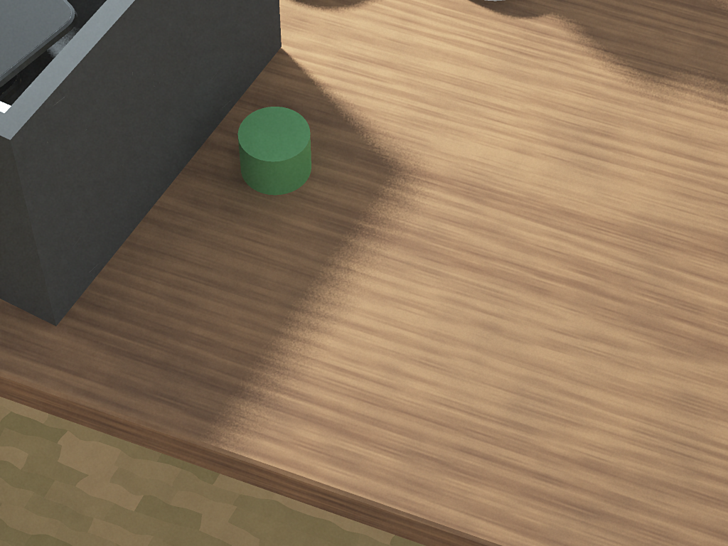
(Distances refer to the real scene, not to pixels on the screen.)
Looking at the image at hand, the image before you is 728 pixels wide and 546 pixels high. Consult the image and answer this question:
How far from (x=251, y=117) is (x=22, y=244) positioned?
0.183 metres

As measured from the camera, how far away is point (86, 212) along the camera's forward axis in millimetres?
1012

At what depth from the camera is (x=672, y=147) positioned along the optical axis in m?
1.122

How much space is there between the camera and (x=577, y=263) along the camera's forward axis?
106.7 cm

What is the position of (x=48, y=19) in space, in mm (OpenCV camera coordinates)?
(-200, -161, 1110)

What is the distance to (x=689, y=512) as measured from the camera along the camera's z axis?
3.172 feet

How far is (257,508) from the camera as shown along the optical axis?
1.657 m

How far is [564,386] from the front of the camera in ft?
3.330

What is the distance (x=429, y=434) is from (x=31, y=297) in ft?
0.809

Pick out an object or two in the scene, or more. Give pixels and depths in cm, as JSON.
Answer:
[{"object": "cylinder", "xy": [274, 150], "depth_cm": 107.7}]

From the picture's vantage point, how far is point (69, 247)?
3.314 ft

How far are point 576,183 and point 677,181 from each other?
63mm

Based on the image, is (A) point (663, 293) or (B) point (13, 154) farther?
(A) point (663, 293)

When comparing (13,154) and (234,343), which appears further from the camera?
(234,343)

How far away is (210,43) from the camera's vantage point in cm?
106.9

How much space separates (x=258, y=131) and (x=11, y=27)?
0.574ft

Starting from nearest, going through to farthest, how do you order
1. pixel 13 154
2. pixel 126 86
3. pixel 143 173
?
pixel 13 154
pixel 126 86
pixel 143 173

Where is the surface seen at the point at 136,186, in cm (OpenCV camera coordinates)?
(-13.8, -5.2, 105.7)
